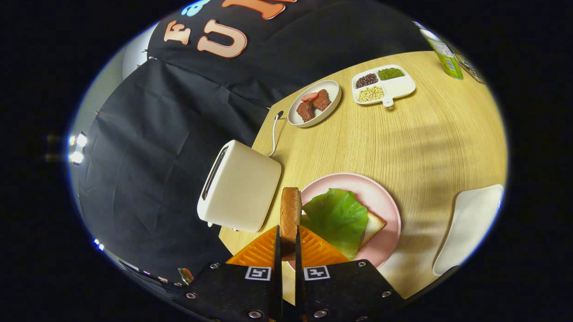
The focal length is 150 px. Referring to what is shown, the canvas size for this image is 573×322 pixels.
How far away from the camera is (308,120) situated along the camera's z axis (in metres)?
0.409

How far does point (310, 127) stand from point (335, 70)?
0.417 m

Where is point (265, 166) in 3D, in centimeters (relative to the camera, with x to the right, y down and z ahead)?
(-5.0, 1.6, 36.1)

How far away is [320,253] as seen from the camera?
0.086 m

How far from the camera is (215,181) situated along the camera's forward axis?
11.18 inches

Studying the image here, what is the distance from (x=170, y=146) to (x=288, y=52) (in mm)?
916

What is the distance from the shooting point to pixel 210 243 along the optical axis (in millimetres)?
796

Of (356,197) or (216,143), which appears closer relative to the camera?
(356,197)

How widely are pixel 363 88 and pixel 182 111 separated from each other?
3.513 ft

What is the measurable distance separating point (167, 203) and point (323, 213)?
0.973m

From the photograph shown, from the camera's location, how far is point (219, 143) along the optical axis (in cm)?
97.3

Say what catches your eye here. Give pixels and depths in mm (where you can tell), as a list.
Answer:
- green leaf (337, 217): 178 mm
- white tray (471, 225)
- green can (445, 51)
- pink plate (381, 197): 168 mm
- wooden table (404, 142): 191 mm
- white toaster (240, 188): 316 mm

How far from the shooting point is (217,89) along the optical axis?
90.1 cm

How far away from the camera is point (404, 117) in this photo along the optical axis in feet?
0.659

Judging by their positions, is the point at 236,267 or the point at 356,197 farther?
the point at 356,197

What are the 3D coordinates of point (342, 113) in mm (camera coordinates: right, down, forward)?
(137, -136, 342)

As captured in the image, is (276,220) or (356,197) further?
(276,220)

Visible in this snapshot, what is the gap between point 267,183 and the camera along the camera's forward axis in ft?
1.182
